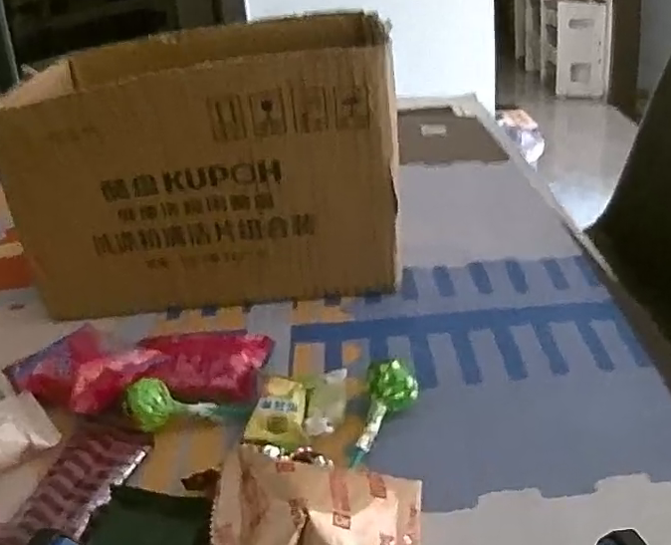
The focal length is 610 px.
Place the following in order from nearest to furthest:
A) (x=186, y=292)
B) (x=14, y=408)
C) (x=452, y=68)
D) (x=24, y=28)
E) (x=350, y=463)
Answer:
(x=350, y=463) → (x=14, y=408) → (x=186, y=292) → (x=452, y=68) → (x=24, y=28)

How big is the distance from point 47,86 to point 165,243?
16.2cm

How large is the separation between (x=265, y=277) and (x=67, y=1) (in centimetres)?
370.7

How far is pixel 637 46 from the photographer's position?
3.122 m

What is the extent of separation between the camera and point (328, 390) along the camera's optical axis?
0.931 ft

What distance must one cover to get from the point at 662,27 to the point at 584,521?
3.545m

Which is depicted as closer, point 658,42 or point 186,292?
point 186,292

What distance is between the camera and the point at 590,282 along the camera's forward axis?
14.25 inches

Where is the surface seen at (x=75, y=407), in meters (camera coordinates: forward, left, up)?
(0.267, 0.123, -0.061)

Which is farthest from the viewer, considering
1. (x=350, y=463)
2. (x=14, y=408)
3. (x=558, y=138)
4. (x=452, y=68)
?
(x=558, y=138)

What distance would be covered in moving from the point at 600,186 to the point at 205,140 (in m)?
2.290

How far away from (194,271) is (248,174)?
0.072m

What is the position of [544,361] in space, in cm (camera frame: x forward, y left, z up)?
(30.3, -10.8, -4.4)

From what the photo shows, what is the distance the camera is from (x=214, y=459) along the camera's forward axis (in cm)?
26.5

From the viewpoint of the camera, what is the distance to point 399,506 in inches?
8.46

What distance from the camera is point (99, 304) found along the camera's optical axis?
14.61 inches

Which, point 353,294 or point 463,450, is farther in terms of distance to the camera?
point 353,294

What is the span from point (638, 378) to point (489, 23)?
1324mm

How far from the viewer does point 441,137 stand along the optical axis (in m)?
0.619

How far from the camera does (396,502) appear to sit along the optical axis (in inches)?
8.47

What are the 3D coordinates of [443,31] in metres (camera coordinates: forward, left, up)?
(1.418, -0.261, 0.598)

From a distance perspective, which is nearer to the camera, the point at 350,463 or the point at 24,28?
the point at 350,463

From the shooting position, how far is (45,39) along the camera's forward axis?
10.486 ft
